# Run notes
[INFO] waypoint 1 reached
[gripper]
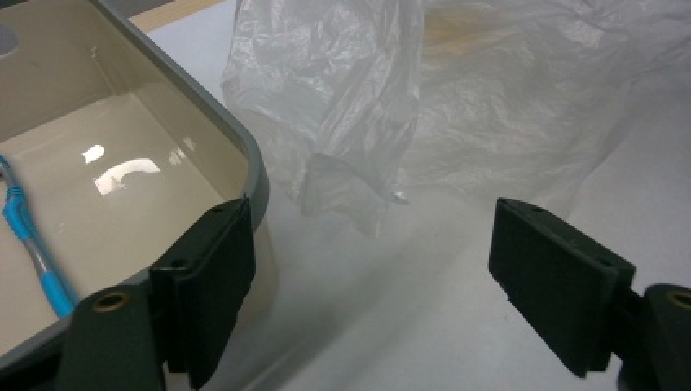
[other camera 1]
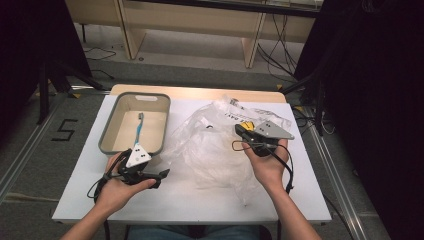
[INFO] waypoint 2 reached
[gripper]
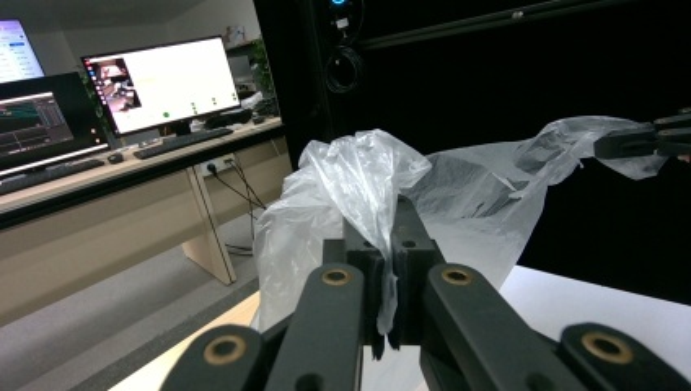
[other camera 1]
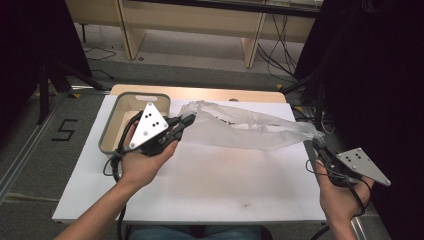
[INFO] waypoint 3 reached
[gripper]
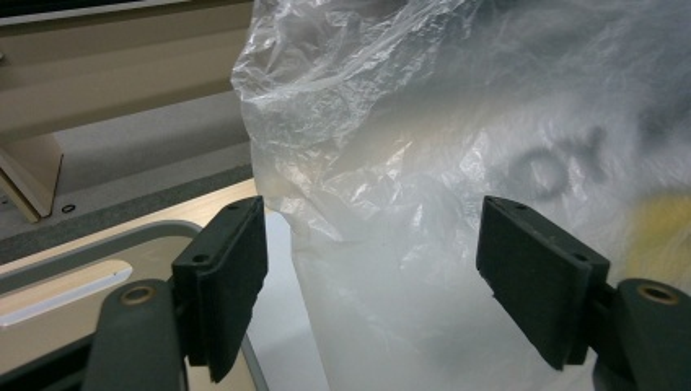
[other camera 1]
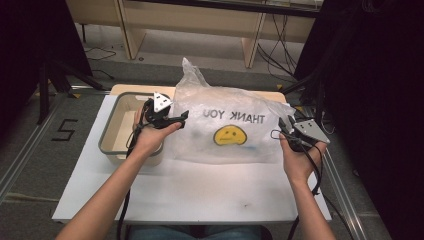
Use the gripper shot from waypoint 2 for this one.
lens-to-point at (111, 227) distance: 143.9 centimeters.
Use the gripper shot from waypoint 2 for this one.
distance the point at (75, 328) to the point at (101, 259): 60.9 centimeters.
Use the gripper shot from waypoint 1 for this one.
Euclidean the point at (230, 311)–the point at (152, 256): 15.0 centimeters.
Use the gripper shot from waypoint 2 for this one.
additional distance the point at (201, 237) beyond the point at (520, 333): 181.1 centimeters.
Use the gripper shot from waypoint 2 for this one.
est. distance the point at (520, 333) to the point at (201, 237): 198.5 centimeters.
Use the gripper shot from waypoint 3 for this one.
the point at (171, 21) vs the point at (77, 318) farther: The point at (171, 21).
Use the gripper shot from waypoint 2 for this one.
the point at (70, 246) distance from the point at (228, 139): 74.2 centimeters.
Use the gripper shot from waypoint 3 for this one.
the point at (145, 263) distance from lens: 24.1 centimeters.
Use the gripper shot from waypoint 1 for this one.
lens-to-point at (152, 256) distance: 20.3 centimeters.
